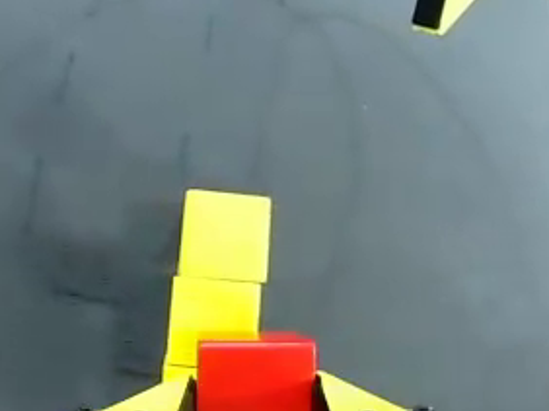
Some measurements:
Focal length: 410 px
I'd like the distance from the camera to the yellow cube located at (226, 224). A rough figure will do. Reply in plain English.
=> Estimated at 144 millimeters.
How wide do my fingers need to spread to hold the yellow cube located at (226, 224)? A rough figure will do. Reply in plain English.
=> The yellow cube located at (226, 224): about 31 millimeters.
